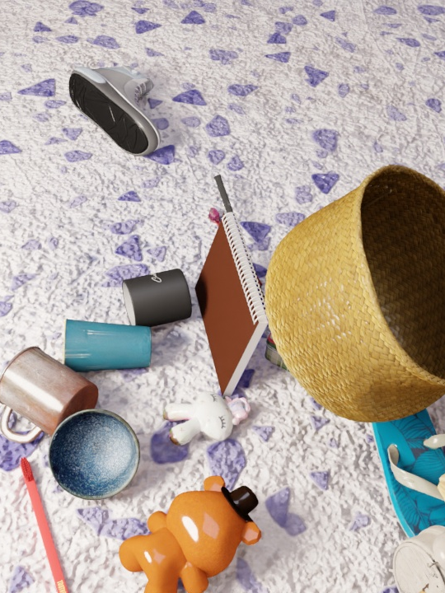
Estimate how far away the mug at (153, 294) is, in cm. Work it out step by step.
Edge pixels: (125, 306), (189, 292)
Physical size ≈ 10.0 cm
Apparent size = sqrt((189 - 125)^2 + (306 - 292)^2) = 66 px
Focal length ≈ 760 px
Distance from the camera = focal length * physical size / apparent size = 760 * 10.0 / 66 = 115.2 cm
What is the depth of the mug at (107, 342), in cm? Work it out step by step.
Edge pixels: (64, 344), (151, 352)
Physical size ≈ 12.4 cm
Apparent size = sqrt((151 - 64)^2 + (352 - 344)^2) = 87 px
Distance from the camera = focal length * physical size / apparent size = 760 * 12.4 / 87 = 108.3 cm
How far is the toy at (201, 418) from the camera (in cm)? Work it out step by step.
Edge pixels: (163, 417), (250, 407)
Physical size ≈ 11.9 cm
Apparent size = sqrt((250 - 163)^2 + (417 - 407)^2) = 88 px
Distance from the camera = focal length * physical size / apparent size = 760 * 11.9 / 88 = 102.8 cm
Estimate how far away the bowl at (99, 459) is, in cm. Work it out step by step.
Edge pixels: (48, 454), (140, 454)
Physical size ≈ 11.6 cm
Apparent size = 140 - 48 = 92 px
Distance from the camera = focal length * physical size / apparent size = 760 * 11.6 / 92 = 95.8 cm
